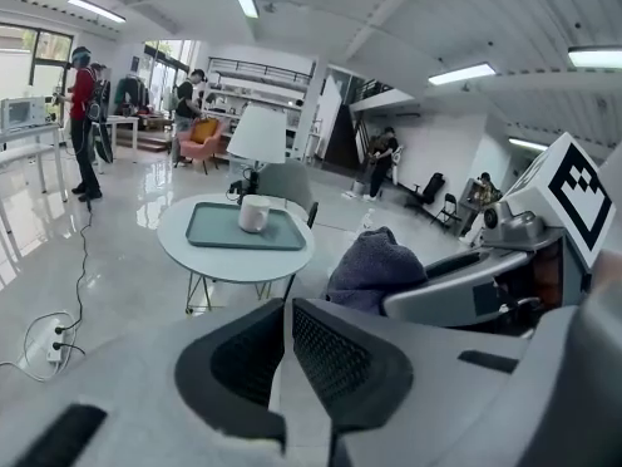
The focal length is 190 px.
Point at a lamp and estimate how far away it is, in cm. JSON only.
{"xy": [256, 134], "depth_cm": 57.2}
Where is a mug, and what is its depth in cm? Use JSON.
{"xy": [253, 212], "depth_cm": 51.7}
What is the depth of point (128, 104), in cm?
346.2
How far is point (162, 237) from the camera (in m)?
0.43
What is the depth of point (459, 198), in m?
3.30
